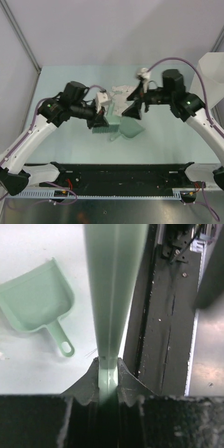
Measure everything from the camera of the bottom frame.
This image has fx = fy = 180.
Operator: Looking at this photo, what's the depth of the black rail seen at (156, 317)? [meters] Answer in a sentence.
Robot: The distance between the lens and the black rail seen at (156, 317) is 0.43 meters.
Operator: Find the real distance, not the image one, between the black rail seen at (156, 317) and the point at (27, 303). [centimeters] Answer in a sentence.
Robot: The Euclidean distance from the black rail seen at (156, 317) to the point at (27, 303) measures 29 centimeters.
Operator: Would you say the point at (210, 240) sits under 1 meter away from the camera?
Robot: Yes
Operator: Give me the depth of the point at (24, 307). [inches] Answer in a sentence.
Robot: The camera is separated from the point at (24, 307) by 15 inches.
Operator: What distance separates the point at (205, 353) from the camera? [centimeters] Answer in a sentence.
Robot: The distance between the lens and the point at (205, 353) is 44 centimeters.
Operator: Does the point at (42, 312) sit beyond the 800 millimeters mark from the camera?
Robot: No
